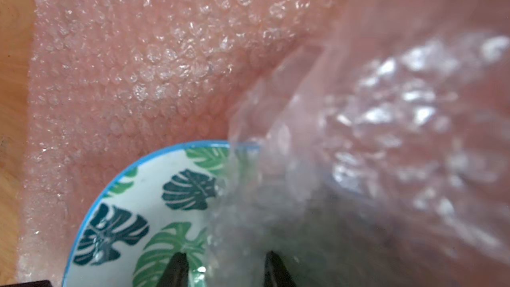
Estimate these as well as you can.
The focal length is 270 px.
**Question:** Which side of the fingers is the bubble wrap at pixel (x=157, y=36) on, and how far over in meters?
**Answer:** Roughly 0.040 m left.

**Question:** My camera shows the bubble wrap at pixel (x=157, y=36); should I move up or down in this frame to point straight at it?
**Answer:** The gripper should go up.

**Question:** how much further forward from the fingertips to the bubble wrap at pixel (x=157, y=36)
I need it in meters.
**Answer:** Estimated 0.091 m.

